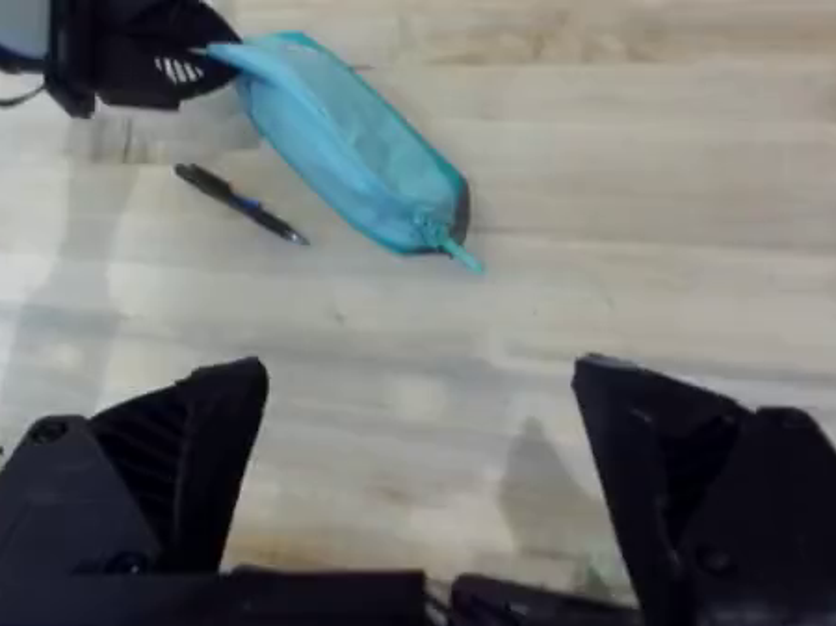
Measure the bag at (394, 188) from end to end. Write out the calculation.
Physical size ~ 23.1 cm
Edges: (244, 42), (478, 270)
Apparent size = sqrt((478 - 244)**2 + (270 - 42)**2) = 327 px
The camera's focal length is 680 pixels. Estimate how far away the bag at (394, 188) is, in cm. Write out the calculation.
Distance from the camera = focal length * physical size / apparent size = 680 * 23.1 / 327 = 48.0 cm
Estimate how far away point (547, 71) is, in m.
0.512
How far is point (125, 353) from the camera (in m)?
0.577
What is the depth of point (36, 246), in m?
0.626
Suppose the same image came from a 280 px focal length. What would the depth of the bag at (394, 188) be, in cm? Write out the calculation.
Distance from the camera = focal length * physical size / apparent size = 280 * 23.1 / 327 = 19.8 cm
